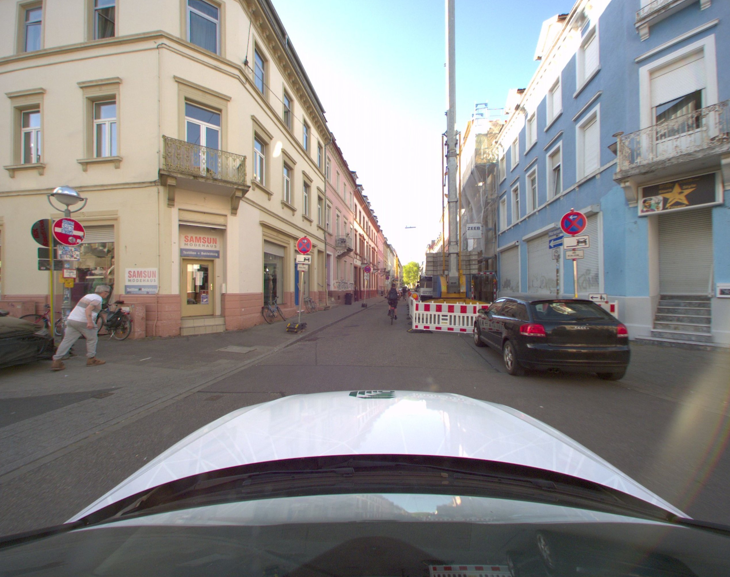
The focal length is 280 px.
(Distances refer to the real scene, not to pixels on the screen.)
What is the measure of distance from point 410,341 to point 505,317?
3.10 m

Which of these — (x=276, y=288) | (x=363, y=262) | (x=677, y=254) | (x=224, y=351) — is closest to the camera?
(x=224, y=351)

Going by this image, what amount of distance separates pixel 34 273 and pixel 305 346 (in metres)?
9.56

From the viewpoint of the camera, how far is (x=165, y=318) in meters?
8.48

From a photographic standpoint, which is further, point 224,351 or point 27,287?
point 27,287

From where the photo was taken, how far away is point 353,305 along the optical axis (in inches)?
920

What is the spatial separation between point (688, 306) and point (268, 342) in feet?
38.0

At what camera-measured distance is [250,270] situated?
1043 cm

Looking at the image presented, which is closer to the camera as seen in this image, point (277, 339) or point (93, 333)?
point (93, 333)

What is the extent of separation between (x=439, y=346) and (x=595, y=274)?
6.03 meters

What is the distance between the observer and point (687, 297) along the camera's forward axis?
24.6 ft

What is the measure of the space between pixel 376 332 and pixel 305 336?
8.08ft

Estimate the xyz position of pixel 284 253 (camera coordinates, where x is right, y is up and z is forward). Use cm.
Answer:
(-392, 168, 1364)

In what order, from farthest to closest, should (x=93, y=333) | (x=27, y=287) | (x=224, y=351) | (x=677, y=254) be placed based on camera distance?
(x=27, y=287)
(x=677, y=254)
(x=224, y=351)
(x=93, y=333)

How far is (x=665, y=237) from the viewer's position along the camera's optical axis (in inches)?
311

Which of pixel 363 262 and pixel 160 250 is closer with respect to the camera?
pixel 160 250

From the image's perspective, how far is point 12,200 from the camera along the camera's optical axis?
9.39 metres

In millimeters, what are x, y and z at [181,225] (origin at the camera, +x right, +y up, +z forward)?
(-6184, 2090, 9452)

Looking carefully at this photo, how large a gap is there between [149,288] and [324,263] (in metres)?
11.5

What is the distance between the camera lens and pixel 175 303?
865cm

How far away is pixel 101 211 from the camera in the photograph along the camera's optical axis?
8864 mm

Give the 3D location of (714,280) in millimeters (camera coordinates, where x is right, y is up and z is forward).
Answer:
(8228, 196, 6451)

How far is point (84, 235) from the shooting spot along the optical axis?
6.40 meters
